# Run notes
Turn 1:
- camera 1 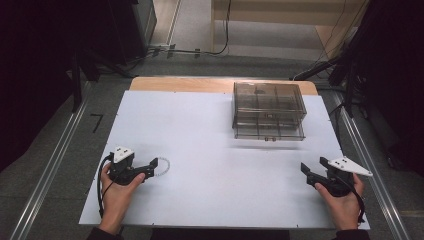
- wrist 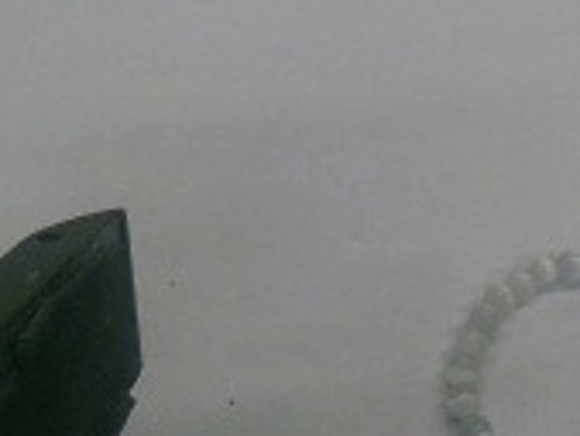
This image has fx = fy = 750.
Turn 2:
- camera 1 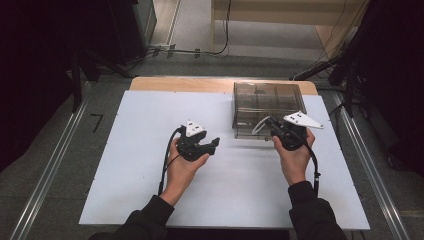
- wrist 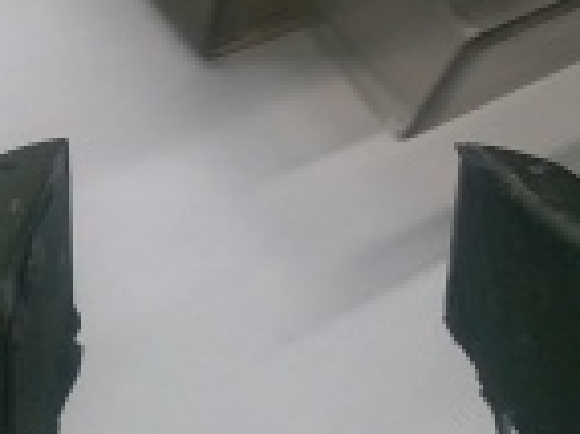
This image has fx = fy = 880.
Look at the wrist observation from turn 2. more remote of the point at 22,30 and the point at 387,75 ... the point at 22,30
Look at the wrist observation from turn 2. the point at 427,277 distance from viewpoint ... 21.6 centimetres
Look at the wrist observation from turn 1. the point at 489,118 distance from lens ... 16.6 centimetres
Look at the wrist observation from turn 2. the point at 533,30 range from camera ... 18.3 centimetres
